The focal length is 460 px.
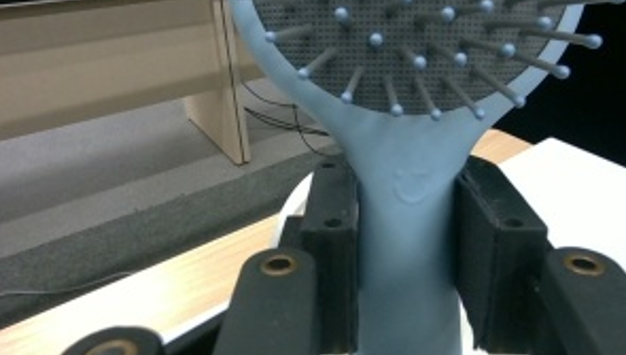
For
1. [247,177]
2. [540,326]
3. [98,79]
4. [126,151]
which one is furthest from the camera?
[126,151]

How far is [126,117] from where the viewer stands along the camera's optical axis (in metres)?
2.284

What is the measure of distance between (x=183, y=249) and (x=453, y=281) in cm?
146.5

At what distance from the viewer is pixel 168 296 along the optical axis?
407mm

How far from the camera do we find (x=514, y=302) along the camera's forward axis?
0.077m

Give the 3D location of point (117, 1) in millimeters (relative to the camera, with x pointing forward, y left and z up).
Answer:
(1384, 561, 512)

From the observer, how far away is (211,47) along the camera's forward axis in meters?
1.596

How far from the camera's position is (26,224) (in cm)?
162.7

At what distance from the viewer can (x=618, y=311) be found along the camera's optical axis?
0.186 feet

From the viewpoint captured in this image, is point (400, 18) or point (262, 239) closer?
point (400, 18)

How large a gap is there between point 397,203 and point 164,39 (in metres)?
1.559

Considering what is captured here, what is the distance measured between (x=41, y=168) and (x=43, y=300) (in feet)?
2.507

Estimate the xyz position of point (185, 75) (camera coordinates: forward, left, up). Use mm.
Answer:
(1599, 423, 345)

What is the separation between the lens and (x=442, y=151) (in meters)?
0.086

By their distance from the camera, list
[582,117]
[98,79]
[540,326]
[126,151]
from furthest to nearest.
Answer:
[126,151] > [98,79] > [582,117] > [540,326]

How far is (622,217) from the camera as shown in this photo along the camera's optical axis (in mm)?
420

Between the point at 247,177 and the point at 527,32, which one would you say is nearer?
the point at 527,32

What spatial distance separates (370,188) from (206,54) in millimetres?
1608

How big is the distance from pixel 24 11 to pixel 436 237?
1.498 metres

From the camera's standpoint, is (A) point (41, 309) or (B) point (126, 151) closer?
(A) point (41, 309)

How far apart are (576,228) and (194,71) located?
1418 millimetres

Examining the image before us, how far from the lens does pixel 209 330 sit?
0.072 m

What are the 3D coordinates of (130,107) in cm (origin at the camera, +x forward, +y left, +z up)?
(155.5, 58.3, 22.8)
